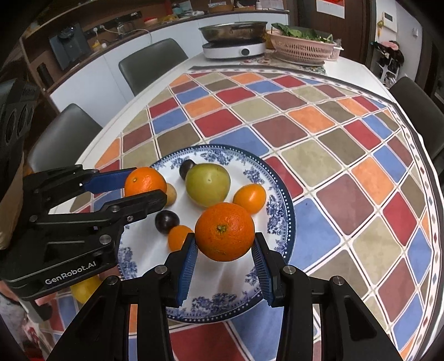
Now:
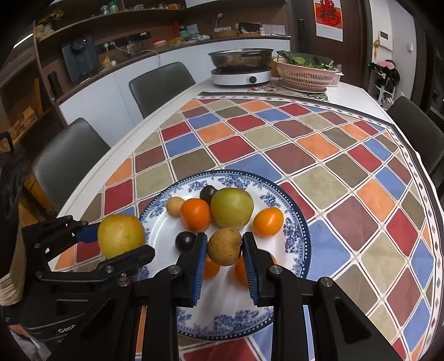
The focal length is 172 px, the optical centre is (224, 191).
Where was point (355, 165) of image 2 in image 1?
[351, 141]
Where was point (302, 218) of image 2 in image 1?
[287, 196]
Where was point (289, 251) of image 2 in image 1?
[271, 232]
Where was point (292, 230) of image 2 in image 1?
[275, 208]
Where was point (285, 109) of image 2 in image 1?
[278, 81]
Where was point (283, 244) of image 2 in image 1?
[265, 224]
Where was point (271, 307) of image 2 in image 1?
[249, 292]
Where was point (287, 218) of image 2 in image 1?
[271, 196]
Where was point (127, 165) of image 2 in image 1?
[115, 145]
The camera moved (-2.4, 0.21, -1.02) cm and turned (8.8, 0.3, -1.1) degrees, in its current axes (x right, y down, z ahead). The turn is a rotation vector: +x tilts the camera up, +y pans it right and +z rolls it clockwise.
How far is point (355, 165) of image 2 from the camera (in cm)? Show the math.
Same point in image 1: (351, 141)
Lens distortion: too large to triangulate
Depth ~ 24.1 cm
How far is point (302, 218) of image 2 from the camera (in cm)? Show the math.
Same point in image 1: (287, 196)
Lens distortion: too large to triangulate
Depth ~ 18.2 cm
